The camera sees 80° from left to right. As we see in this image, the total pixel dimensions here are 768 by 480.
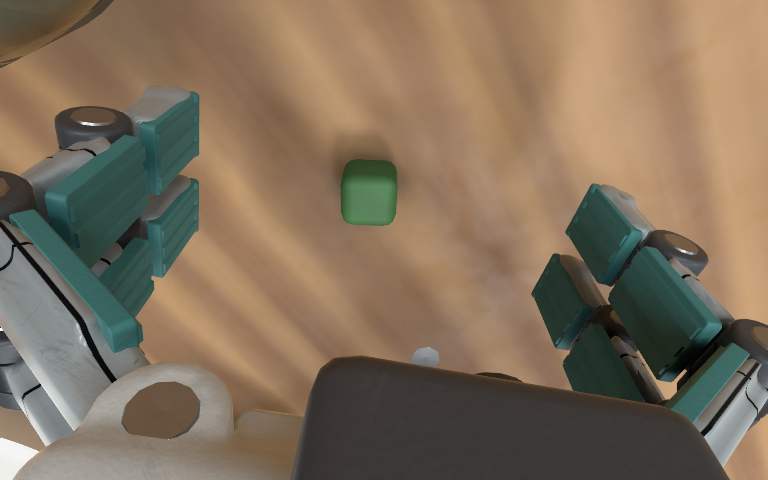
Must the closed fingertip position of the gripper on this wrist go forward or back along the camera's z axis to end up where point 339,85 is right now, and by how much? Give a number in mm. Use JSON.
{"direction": "forward", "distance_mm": 22}

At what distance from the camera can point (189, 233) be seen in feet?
0.47

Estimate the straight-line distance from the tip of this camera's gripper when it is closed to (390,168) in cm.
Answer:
3.4

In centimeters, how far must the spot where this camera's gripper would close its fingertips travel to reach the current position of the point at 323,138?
5.2

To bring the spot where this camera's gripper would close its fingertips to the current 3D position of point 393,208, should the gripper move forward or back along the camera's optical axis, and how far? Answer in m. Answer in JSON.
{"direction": "forward", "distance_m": 0.028}

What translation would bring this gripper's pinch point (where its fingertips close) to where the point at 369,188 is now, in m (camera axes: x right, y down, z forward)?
(-0.007, -0.008, 0.022)

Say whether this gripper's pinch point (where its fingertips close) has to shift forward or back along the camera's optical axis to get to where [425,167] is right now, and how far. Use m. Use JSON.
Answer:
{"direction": "forward", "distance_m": 0.040}

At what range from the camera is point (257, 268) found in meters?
0.22

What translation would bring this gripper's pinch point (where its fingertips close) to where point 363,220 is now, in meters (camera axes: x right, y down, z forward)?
(-0.009, 0.004, 0.030)

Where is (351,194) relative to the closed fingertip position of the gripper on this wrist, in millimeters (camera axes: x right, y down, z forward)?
(-13, -6, 23)

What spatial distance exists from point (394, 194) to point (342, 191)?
2.0 cm

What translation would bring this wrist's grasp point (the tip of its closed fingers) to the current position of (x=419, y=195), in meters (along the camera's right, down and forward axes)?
(0.014, -0.008, 0.048)

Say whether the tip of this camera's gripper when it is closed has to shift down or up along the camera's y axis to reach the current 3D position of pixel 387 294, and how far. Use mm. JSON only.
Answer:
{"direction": "down", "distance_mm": 39}

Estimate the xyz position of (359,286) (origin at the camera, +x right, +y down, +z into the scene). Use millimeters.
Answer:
(-12, 23, 227)

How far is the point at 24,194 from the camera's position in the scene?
0.246ft

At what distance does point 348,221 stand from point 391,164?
29mm

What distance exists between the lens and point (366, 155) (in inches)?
7.36

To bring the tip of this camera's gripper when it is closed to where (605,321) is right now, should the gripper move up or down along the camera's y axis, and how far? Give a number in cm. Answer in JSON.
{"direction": "down", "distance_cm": 3.5}

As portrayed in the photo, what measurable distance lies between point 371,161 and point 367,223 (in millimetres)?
25

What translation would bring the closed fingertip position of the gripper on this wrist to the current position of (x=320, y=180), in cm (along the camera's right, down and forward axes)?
(-2.8, -1.4, 4.4)
